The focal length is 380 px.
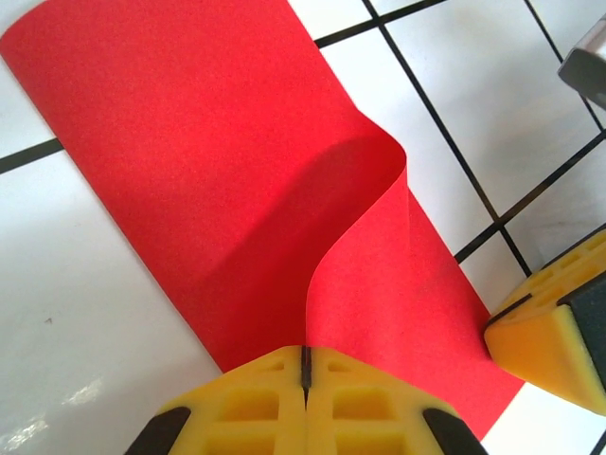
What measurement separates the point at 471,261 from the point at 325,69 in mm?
95

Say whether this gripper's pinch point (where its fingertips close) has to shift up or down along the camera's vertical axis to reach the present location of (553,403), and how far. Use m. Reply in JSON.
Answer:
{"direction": "down", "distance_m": 0.037}

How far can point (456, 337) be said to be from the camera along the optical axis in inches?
5.54

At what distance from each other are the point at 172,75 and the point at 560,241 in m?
0.177

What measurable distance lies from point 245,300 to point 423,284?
67mm

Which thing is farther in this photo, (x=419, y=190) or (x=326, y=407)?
(x=419, y=190)

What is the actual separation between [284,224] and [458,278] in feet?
0.241

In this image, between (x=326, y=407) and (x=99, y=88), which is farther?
(x=99, y=88)

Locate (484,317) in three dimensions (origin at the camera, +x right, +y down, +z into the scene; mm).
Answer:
(72, 34, 147)

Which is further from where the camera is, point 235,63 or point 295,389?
point 235,63

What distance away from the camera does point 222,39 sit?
0.130 meters

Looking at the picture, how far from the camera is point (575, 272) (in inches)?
4.94

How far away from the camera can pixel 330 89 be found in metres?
0.142

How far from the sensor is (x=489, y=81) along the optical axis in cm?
17.5

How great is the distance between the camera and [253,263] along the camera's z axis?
0.119 m

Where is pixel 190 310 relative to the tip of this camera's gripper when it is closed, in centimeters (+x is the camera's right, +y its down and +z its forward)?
(-3.4, -1.1, 1.6)

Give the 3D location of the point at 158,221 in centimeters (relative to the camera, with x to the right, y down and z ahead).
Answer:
(-4.2, -0.2, 11.1)

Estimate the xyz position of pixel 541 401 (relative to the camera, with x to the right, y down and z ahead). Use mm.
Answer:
(97, 69, 149)

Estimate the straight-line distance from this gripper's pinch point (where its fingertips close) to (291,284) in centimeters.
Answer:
3.3

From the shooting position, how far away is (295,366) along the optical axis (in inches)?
3.12

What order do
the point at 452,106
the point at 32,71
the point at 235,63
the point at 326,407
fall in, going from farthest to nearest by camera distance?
1. the point at 452,106
2. the point at 235,63
3. the point at 32,71
4. the point at 326,407

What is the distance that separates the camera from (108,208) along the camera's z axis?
0.107 meters

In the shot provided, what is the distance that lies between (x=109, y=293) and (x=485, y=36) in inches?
7.74

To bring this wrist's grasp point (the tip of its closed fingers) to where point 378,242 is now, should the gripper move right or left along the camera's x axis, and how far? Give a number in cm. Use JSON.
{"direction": "right", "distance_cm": 2.4}

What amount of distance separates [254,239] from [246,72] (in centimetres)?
5.9

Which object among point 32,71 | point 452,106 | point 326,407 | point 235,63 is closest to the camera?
point 326,407

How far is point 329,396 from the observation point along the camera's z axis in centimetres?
6.7
